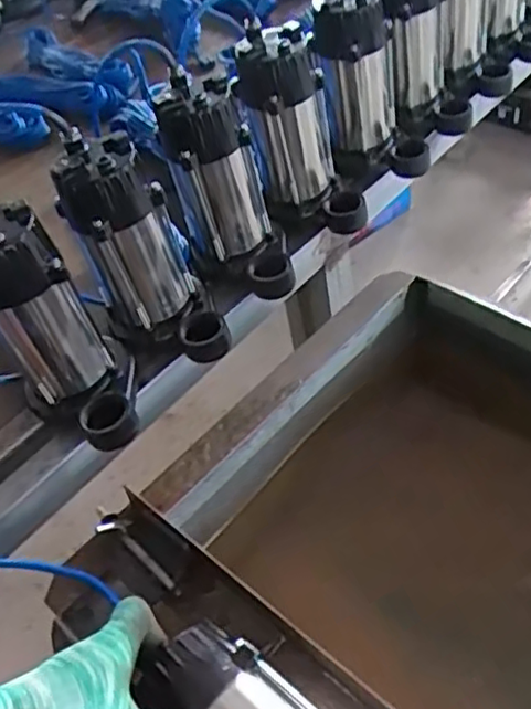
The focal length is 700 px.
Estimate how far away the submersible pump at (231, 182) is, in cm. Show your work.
Opposite edges: (180, 66), (259, 297)
Real span ≈ 28.8 cm
Span in pixels = √((259 − 180)² + (297 − 66)²) = 244 px
Distance = focal length × real span / span in pixels = 700 × 28.8 / 244 = 82.6 cm
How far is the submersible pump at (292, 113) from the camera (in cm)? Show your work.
Opposite edges: (257, 18), (333, 233)
Real span ≈ 28.9 cm
Span in pixels = √((333 − 257)² + (233 − 18)²) = 228 px
Distance = focal length × real span / span in pixels = 700 × 28.9 / 228 = 88.7 cm
